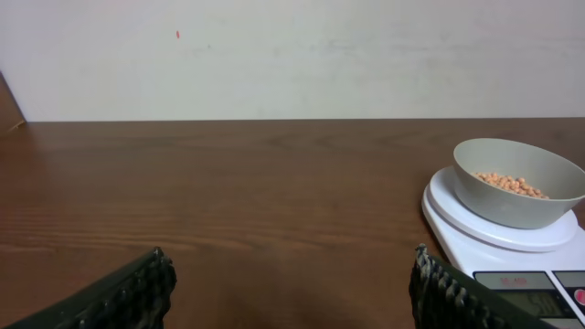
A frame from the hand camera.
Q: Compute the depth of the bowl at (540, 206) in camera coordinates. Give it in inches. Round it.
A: 10 inches
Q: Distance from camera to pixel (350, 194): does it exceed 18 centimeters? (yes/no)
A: yes
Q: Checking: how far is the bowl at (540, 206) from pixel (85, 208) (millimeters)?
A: 490 millimeters
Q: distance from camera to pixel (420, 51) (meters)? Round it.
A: 0.55 meters
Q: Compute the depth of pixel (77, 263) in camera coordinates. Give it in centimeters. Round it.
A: 30 centimeters
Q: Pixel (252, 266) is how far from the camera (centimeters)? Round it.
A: 30 centimeters
